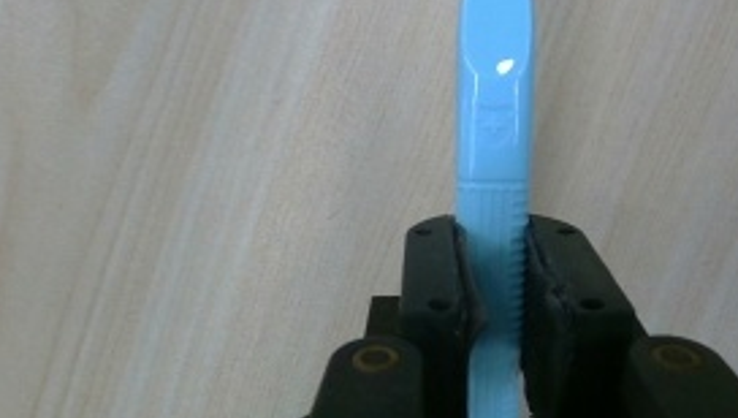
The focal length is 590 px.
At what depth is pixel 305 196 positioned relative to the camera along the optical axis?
0.486ft

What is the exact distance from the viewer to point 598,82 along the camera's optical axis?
13.2 centimetres

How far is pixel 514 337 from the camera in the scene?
0.09m

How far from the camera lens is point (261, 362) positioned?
154mm

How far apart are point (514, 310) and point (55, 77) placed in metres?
0.13

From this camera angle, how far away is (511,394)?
0.09 metres

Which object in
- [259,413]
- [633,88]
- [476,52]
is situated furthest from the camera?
[259,413]

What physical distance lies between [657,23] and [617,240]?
5.1 centimetres

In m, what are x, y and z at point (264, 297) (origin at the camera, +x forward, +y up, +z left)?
(0.152, -0.022, 0.026)

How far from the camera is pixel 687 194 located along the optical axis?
0.13 meters

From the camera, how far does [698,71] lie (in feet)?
0.42

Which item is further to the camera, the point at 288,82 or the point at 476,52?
the point at 288,82

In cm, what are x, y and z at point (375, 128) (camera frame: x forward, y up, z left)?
(14.4, 1.9, -0.2)

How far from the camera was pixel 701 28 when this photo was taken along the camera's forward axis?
0.416 feet

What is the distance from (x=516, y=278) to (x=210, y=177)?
0.09 m

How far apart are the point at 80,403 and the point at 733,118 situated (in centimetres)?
18.0

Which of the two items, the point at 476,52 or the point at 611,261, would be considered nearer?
the point at 476,52

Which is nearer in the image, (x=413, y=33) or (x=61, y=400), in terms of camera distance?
(x=413, y=33)

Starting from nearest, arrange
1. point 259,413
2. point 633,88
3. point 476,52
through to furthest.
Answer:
point 476,52, point 633,88, point 259,413

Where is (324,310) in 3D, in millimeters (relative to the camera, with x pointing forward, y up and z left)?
(150, -26, 11)

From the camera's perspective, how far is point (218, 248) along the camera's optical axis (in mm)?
154

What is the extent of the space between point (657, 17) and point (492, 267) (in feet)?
0.27

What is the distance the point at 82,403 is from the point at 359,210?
3.58 inches
